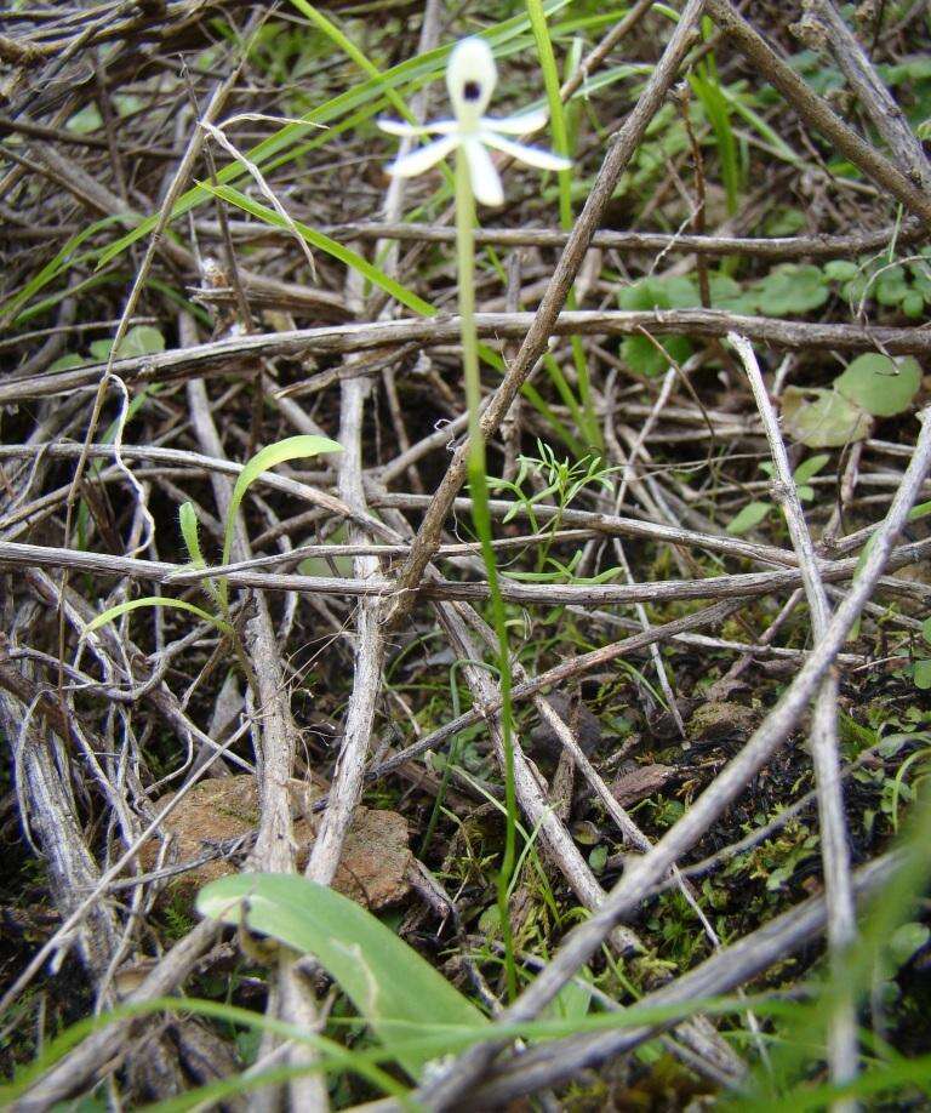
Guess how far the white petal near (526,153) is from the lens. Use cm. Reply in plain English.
It's 16.2 centimeters away.

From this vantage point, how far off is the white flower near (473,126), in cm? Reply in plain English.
That's 16.3 centimeters.

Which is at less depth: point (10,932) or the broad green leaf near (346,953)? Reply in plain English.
It looks like the broad green leaf near (346,953) is nearer.

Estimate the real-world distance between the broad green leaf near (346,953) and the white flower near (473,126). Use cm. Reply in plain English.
approx 12.0 centimeters

